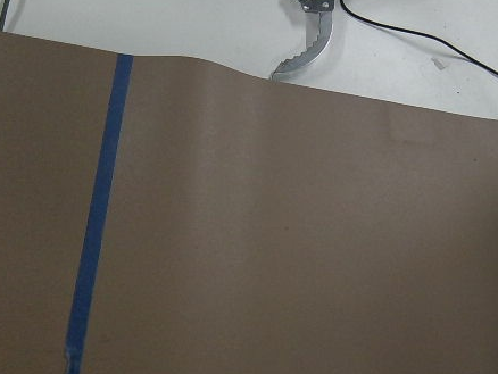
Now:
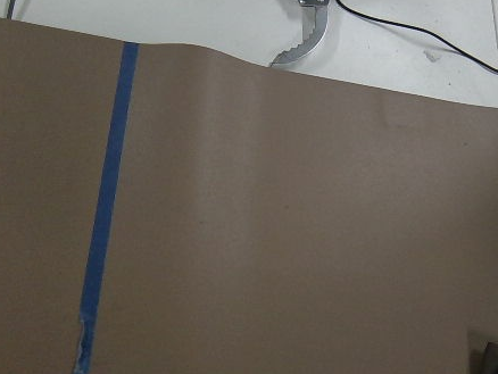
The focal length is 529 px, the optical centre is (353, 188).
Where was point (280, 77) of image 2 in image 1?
[281, 90]
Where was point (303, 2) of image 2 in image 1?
[306, 8]
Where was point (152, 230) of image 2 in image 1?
[145, 255]
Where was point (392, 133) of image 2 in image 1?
[399, 149]
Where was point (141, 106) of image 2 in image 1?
[134, 122]
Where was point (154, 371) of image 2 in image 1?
out of view
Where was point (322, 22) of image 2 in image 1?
[326, 28]
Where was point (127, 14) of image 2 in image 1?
[124, 21]
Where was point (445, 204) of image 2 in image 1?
[453, 224]
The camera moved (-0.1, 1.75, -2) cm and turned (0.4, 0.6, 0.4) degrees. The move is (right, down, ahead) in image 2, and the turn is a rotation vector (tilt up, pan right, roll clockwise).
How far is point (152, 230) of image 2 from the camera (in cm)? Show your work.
In image 1: (145, 255)
Lens distortion: small
Corrected for the turn = (145, 255) rotated by (-0.4, -0.6, -0.4) degrees = (139, 261)
Disparity in y = 261 − 230 = 31 px
Pixels from centre = 261 − 188 = 73 px
Depth = (focal length × move down − pixels from centre × move ahead) ÷ disparity = (529 × 1.75 − 73 × (-2)) ÷ 31 = (925.75 − (-146)) ÷ 31 = 1071.75 ÷ 31 = 34.6 cm
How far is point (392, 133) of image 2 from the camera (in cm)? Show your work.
In image 1: (399, 149)
Lens distortion: small
Corrected for the turn = (399, 149) rotated by (-0.4, -0.6, -0.4) degrees = (393, 152)
Disparity in y = 152 − 133 = 19 px
Pixels from centre = 152 − 188 = -36 px
Depth = (focal length × move down − pixels from centre × move ahead) ÷ disparity = (529 × 1.75 − (-36) × (-2)) ÷ 19 = (925.75 − 72) ÷ 19 = 853.75 ÷ 19 = 44.9 cm
